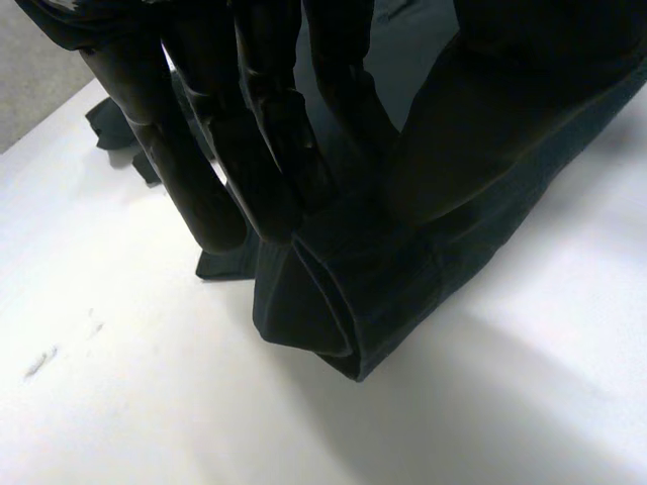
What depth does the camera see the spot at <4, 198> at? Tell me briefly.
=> The camera is separated from the spot at <4, 198> by 20.5 inches.
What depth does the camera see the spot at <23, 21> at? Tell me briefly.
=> The camera is separated from the spot at <23, 21> by 24.5 inches.
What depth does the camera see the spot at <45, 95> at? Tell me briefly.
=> The camera is separated from the spot at <45, 95> by 26.5 inches.
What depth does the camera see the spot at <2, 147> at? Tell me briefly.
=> The camera is separated from the spot at <2, 147> by 26.1 inches.
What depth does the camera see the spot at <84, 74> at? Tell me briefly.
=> The camera is separated from the spot at <84, 74> by 27.4 inches.
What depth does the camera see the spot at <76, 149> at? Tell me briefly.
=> The camera is separated from the spot at <76, 149> by 20.2 inches.
